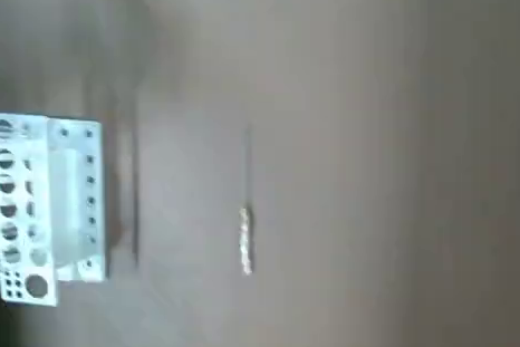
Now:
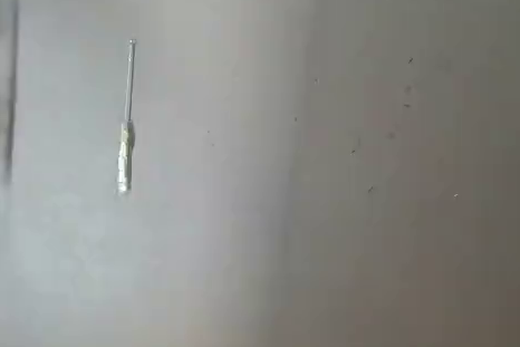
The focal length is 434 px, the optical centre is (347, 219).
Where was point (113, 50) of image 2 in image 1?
[228, 138]
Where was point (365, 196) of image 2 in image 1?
[492, 260]
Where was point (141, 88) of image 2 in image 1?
[257, 172]
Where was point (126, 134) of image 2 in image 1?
[245, 217]
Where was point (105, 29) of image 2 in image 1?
[219, 118]
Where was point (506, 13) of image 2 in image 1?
out of view
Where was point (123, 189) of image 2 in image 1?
[246, 270]
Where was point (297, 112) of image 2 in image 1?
[416, 181]
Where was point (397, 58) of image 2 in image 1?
[519, 117]
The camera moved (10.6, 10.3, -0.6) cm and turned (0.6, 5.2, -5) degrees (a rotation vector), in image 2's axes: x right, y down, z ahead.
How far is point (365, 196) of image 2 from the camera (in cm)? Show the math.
In image 1: (492, 260)
Lens distortion: small
Corrected for the turn = (492, 260) rotated by (-0.6, -5.2, 5) degrees = (445, 274)
Disparity in x = 445 - 365 = 80 px
Pixels from centre = 445 - 347 = 98 px
Depth = (focal length · move right - pixels from centre · move ahead) / disparity = (434 · 10.6 - 98 · (-0.6)) / 80 = (4600.4 - (-58.8)) / 80 = 4659.2 / 80 = 58.2 cm
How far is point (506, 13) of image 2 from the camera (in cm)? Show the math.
In image 1: out of view, so can't triangulate
Depth ≈ 53.7 cm
